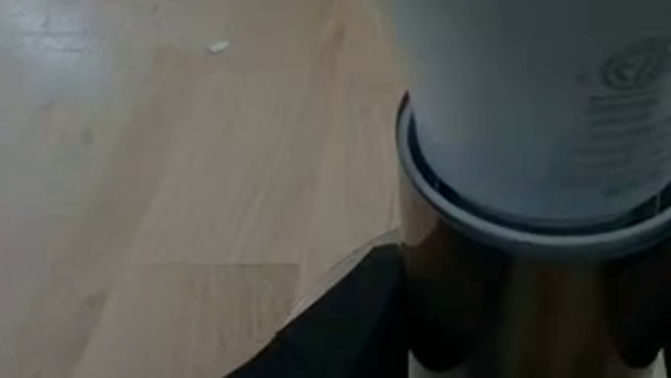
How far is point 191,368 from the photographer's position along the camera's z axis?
0.528 ft

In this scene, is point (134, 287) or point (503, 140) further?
point (134, 287)

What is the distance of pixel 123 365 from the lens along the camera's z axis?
16.4cm

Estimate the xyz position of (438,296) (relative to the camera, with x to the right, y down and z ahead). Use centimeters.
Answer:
(1.3, 1.3, 8.5)

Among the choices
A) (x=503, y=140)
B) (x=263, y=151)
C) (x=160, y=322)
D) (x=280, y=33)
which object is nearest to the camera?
(x=503, y=140)

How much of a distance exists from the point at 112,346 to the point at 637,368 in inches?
4.63

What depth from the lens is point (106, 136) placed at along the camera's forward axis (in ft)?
0.743

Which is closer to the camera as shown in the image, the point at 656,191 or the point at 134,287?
the point at 656,191

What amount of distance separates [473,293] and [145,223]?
133 millimetres

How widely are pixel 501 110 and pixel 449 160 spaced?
0.042 ft

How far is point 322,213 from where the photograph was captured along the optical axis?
0.627 ft

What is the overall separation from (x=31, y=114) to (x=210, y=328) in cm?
11.1

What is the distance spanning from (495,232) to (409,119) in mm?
16

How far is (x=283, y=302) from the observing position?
171 mm

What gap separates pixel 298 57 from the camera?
0.248 metres

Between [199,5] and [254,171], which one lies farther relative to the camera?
[199,5]

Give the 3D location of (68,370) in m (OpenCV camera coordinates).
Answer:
(-0.055, 0.038, 0.165)

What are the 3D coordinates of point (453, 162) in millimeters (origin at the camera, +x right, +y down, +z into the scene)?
(12, -3, 70)

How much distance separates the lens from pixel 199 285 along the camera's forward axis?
0.585 ft

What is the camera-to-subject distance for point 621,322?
3.14 inches

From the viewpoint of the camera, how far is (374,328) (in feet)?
0.258

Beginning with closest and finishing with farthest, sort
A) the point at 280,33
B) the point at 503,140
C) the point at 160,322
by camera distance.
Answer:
the point at 503,140 → the point at 160,322 → the point at 280,33
